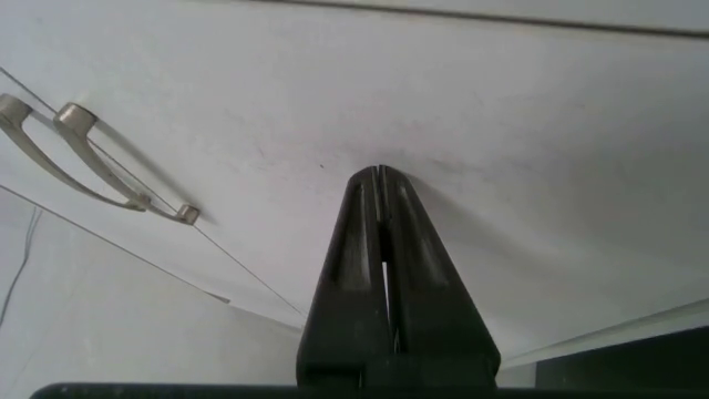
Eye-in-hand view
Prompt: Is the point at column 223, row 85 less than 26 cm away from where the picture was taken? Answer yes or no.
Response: Yes

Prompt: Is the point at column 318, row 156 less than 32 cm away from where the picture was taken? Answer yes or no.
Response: Yes

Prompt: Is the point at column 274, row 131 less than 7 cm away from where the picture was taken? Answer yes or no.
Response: No

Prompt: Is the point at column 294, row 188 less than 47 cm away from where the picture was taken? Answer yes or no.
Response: Yes

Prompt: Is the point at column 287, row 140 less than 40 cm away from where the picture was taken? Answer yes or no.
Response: Yes

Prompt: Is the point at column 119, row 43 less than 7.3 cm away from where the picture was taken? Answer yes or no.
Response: No

